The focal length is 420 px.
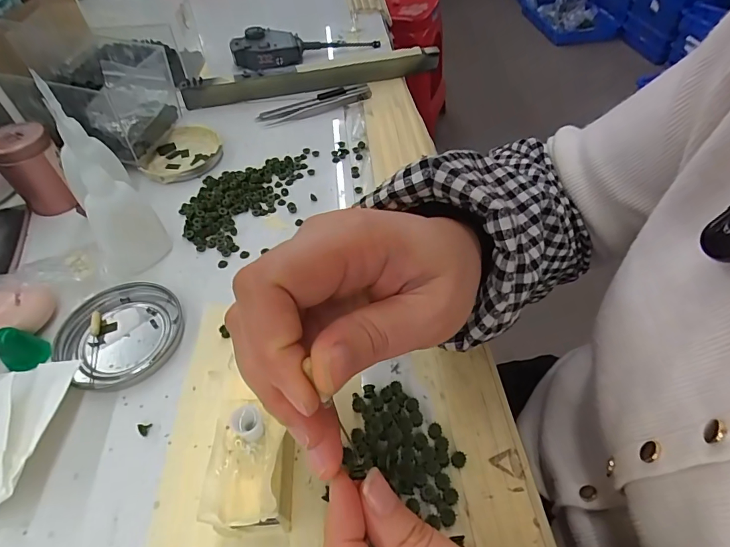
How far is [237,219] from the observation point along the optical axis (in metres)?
0.352

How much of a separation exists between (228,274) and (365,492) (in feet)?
0.701

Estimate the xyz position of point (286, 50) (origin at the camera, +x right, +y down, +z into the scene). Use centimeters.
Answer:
(-9.8, -27.6, 52.0)

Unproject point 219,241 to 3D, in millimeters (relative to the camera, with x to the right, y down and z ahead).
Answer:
(-116, -25, 336)

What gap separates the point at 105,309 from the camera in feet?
0.975

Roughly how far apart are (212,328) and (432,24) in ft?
5.172

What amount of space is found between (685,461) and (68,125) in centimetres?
42.7

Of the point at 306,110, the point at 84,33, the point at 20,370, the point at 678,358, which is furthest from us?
the point at 84,33

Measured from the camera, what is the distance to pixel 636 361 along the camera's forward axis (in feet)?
0.729

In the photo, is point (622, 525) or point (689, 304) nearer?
point (689, 304)

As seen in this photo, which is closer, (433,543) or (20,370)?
(433,543)

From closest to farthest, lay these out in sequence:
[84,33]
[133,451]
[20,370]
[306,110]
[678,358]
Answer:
1. [678,358]
2. [133,451]
3. [20,370]
4. [306,110]
5. [84,33]

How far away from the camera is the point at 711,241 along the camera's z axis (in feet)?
0.600

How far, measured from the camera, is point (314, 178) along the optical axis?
39.0 centimetres

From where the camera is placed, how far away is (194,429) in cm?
24.4

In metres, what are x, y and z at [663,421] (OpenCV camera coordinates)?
(0.143, 0.071, 0.200)

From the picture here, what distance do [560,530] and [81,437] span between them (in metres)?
0.319

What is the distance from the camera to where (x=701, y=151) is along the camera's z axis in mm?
206

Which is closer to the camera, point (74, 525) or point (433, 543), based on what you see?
point (433, 543)

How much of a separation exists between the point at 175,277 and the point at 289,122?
0.219m

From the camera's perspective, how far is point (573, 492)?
278 mm

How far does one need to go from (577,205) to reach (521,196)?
0.096 meters

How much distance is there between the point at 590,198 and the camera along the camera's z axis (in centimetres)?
29.6
